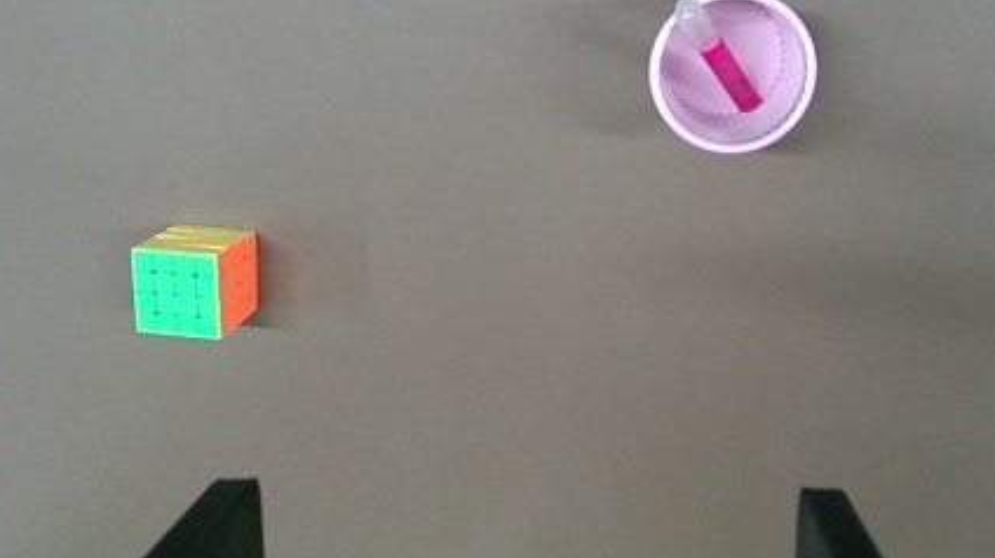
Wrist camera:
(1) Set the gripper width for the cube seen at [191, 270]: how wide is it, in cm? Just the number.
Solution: 7.7
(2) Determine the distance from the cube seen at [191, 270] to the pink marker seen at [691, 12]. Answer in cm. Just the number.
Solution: 36.3
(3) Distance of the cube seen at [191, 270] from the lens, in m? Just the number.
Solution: 0.591
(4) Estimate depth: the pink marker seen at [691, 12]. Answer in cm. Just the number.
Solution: 47.4
